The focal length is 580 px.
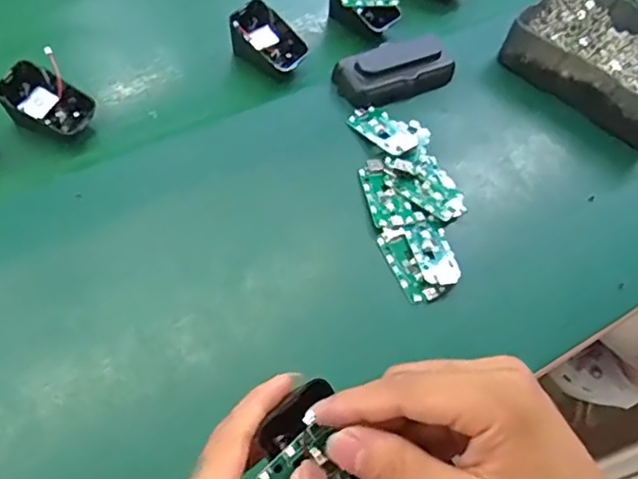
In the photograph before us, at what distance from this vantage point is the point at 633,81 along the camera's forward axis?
535 millimetres

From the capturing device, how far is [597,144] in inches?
21.05

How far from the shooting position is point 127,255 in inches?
16.20

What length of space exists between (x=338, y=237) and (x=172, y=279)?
12.8 centimetres

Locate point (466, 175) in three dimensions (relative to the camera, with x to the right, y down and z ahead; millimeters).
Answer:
(121, -53, 491)

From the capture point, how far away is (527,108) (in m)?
0.550

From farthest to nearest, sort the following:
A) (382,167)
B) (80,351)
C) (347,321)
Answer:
(382,167) > (347,321) > (80,351)

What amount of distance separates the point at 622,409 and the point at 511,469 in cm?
91.9

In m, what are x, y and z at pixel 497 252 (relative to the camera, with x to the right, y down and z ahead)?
(0.137, 0.010, 0.459)

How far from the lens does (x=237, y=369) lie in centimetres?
38.1

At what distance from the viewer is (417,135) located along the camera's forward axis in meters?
0.484

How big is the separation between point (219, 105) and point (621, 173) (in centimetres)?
35.4

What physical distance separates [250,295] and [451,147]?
22.0 centimetres

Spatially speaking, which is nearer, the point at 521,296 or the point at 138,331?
the point at 138,331

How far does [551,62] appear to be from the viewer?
53.4 cm

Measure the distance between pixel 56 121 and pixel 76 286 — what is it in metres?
0.145

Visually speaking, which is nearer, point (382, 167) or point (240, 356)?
point (240, 356)

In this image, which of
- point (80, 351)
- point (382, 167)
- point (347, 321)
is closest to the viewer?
point (80, 351)

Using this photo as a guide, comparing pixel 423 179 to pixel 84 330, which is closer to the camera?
pixel 84 330

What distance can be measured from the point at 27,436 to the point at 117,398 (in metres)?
0.056

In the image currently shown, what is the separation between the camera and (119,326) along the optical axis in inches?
15.10

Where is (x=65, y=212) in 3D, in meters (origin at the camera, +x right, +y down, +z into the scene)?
(-0.192, -0.020, 0.429)

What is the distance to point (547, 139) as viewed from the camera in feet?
1.726
